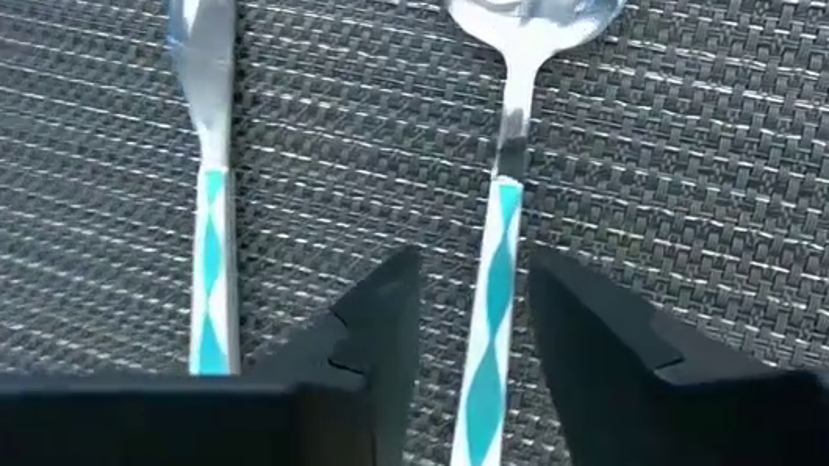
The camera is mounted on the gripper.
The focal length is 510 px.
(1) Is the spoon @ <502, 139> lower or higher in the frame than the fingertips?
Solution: higher
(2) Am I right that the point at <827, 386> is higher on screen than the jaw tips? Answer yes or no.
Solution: no
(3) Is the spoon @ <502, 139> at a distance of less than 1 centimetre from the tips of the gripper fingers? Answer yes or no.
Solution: no
